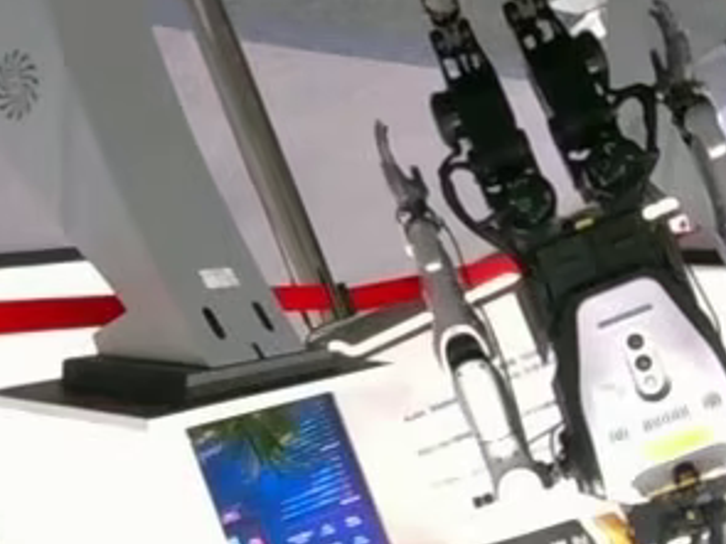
The distance between the camera and point (559, 80) comes out to 7.3 ft.
The distance between the camera and point (722, 473) comes out to 6.7 ft.
The distance between the camera and point (498, 193) comes out to 7.1 ft.
The distance between the camera and point (545, 33) comes out to 7.6 ft.
The distance between the camera and point (616, 72) comes out to 7.6 ft.
The distance between the camera and point (601, 505) comes out to 6.8 ft.
From the lens, point (682, 488) is about 6.7 ft away.
